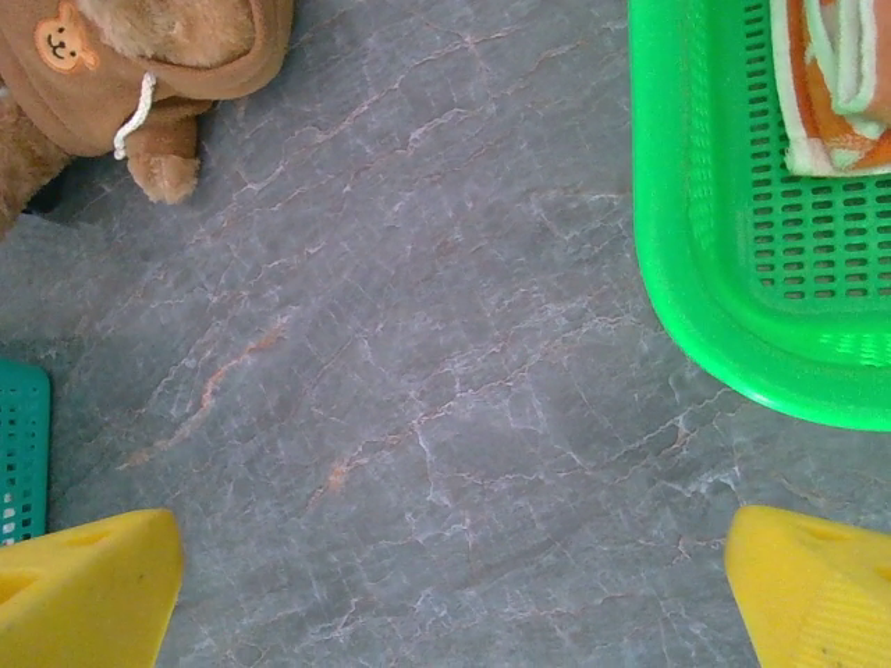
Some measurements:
<question>Toward which side of the photo does the towel located at <830, 52> have to be moved to sit in line with the gripper?</question>
<answer>Left</answer>
<question>Is the towel located at <830, 52> to the right of the brown teddy bear located at <100, 75> or to the left of it, in the image?</question>
<answer>Right</answer>
<question>To be horizontally centred in the wrist-camera photo, does the green basket located at <766, 263> need to move right or left?</question>
<answer>Left</answer>
<question>To reach where the towel located at <830, 52> sits, must the brown teddy bear located at <100, 75> move closer to the camera or farther from the camera?</question>
<answer>Closer</answer>
<question>Vertically in the image, from the brown teddy bear located at <100, 75> to the green basket located at <766, 263>: up or down?</question>
<answer>Down</answer>
